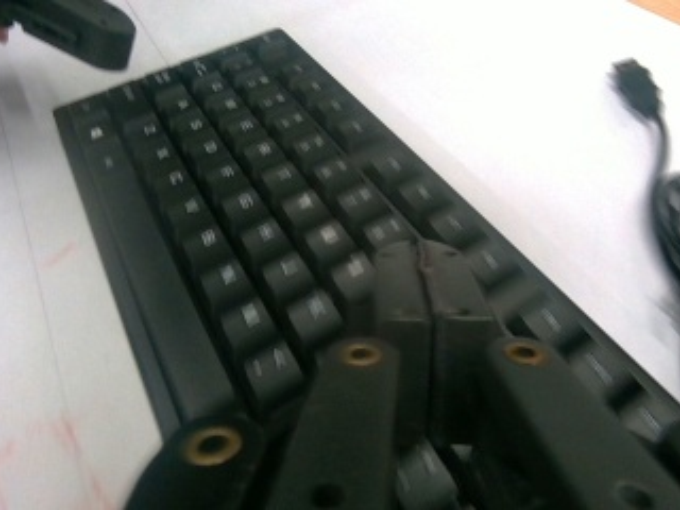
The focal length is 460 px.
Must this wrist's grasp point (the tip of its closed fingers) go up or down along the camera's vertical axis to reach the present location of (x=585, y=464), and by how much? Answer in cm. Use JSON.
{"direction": "down", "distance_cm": 1.7}

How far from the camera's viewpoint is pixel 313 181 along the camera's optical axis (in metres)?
0.187

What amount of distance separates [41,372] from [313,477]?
6.08 inches

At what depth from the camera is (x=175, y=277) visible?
164 millimetres

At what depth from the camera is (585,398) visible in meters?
0.059

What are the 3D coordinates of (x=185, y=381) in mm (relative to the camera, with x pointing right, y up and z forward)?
(-45, -38, 141)

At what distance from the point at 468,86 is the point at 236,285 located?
17.6 centimetres

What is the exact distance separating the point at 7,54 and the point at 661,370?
0.383m

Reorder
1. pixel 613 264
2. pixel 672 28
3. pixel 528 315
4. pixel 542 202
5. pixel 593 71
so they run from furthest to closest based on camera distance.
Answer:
pixel 672 28
pixel 593 71
pixel 542 202
pixel 613 264
pixel 528 315

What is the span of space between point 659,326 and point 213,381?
15.6cm

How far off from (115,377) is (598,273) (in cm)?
18.2

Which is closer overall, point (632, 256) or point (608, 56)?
point (632, 256)

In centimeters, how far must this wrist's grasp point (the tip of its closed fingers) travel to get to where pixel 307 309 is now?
4.8

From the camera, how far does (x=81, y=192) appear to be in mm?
201

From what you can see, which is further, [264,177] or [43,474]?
[264,177]

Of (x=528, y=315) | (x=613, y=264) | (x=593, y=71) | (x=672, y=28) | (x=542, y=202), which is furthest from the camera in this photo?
(x=672, y=28)

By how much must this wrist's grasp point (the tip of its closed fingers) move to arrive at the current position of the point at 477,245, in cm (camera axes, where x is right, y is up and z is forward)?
(3.1, 1.0, 4.7)

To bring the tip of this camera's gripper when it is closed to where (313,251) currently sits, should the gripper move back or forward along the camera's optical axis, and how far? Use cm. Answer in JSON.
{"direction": "forward", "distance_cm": 5.1}

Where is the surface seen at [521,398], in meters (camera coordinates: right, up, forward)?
(0.024, -0.019, 0.060)

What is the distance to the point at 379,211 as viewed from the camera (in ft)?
0.564

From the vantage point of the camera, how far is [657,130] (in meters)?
0.223

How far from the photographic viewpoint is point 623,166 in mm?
209

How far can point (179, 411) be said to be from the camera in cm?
13.8

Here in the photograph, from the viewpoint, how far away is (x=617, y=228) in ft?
0.615

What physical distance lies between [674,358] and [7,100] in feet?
1.125

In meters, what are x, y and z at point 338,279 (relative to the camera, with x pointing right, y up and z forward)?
(0.000, -0.008, 0.155)

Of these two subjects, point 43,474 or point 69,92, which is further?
point 69,92
